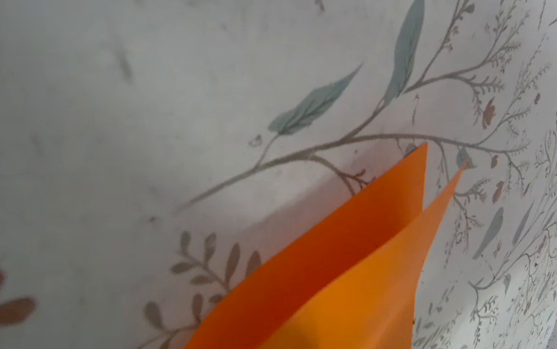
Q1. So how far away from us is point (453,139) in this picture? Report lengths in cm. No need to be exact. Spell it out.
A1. Fifteen centimetres

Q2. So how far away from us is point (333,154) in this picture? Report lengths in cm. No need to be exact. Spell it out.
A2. Ten centimetres

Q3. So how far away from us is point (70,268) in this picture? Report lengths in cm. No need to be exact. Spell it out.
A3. Seven centimetres

